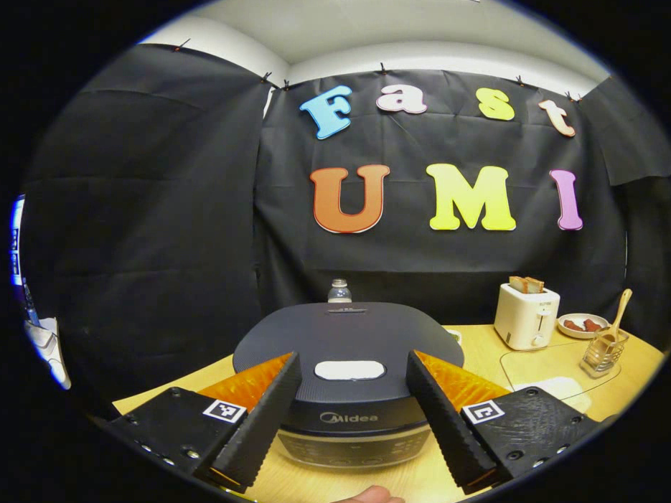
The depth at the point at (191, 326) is 66 cm.
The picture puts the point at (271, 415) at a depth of 8 cm.
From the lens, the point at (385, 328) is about 22 cm away.
